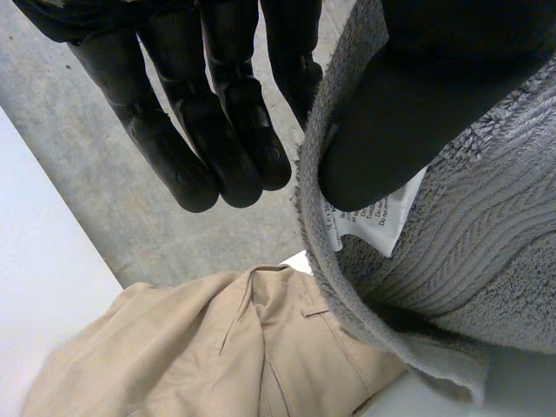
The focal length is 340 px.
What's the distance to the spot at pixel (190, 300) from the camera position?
approximately 0.356 metres
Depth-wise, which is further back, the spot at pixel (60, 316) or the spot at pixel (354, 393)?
the spot at pixel (60, 316)
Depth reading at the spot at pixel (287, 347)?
approximately 0.309 metres
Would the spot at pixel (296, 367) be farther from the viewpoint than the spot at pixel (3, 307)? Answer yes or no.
no
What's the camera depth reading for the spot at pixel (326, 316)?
approximately 0.330 metres
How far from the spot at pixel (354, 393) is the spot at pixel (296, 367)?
approximately 0.051 metres
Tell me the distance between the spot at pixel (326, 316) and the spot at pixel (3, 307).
approximately 0.353 metres
